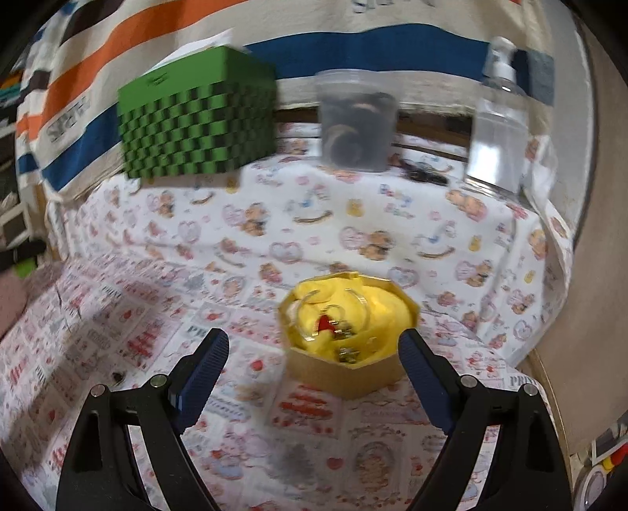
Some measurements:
Operator: How far is point <477, 341> from where the picture was taken? Tell me briefly.
Robot: It's 22.2 cm away.
Operator: From the camera's point of view, which is nearer: point <284, 141> or point <500, 267>? Tell me briefly.
Robot: I'd say point <500, 267>.
Operator: please estimate depth for point <455, 172>
Tell me briefly.
Robot: About 26.7 cm.
